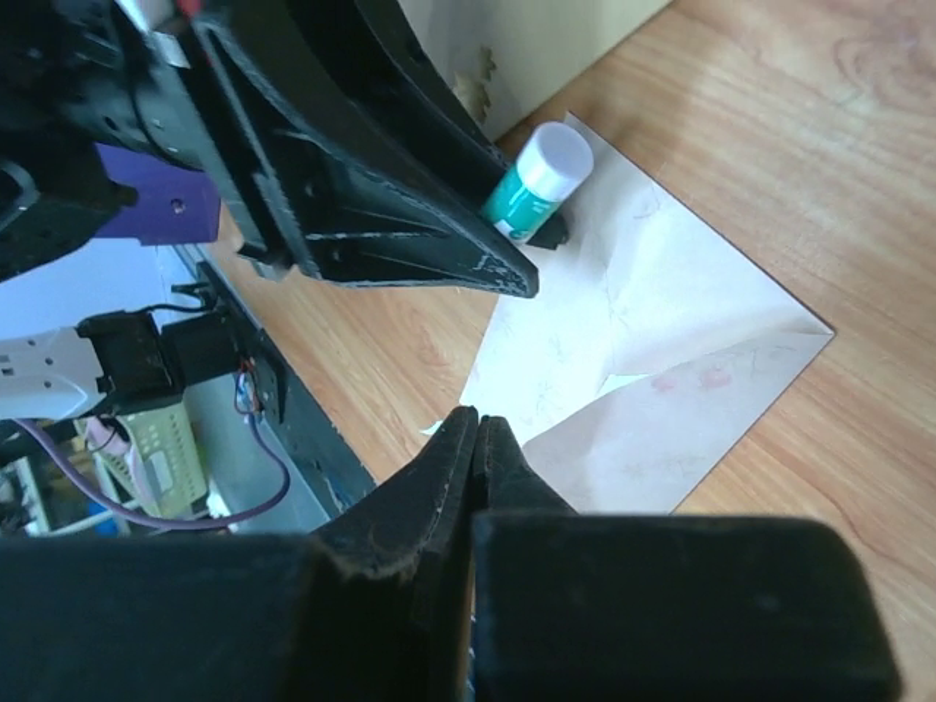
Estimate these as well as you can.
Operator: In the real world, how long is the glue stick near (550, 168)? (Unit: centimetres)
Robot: roughly 3.9 cm
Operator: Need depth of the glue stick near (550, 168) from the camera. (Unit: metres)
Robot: roughly 0.179 m
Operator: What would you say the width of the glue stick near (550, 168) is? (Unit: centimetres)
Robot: roughly 1.8 cm
